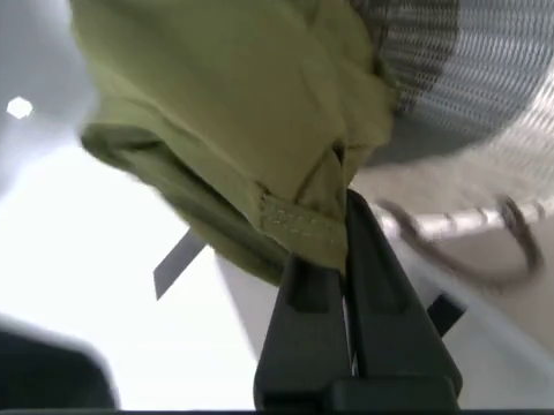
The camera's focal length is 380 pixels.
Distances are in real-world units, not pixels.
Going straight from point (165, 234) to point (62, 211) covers 17 centimeters.
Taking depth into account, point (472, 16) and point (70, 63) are 58 centimeters apart.
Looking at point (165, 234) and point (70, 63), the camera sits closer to point (70, 63).
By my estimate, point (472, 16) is 50 centimeters from the camera.
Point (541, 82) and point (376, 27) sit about 28 centimeters from each other.
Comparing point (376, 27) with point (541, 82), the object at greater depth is point (376, 27).
